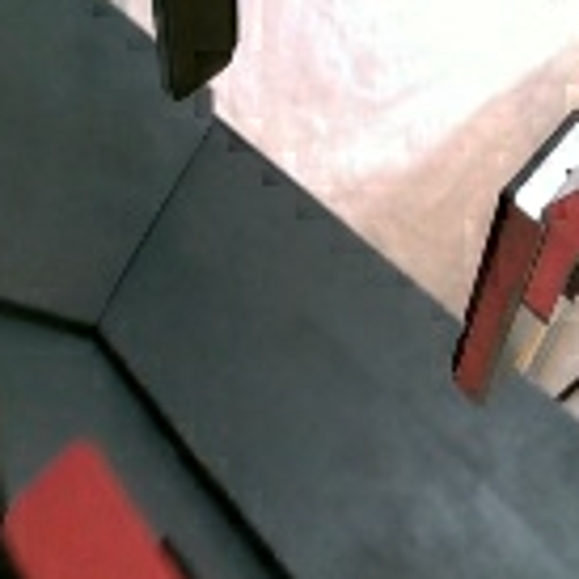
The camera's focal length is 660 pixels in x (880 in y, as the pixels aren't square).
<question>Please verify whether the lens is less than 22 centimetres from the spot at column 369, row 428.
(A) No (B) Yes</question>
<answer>(A) No</answer>
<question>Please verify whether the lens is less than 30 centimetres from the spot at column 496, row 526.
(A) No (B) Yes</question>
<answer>(A) No</answer>
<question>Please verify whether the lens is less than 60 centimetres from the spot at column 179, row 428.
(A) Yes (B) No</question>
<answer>(A) Yes</answer>
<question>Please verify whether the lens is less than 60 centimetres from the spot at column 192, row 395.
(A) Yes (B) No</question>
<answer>(A) Yes</answer>
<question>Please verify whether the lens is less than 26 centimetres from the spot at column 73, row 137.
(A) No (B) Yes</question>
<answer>(A) No</answer>
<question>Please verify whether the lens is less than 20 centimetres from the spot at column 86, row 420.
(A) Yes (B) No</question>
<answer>(B) No</answer>
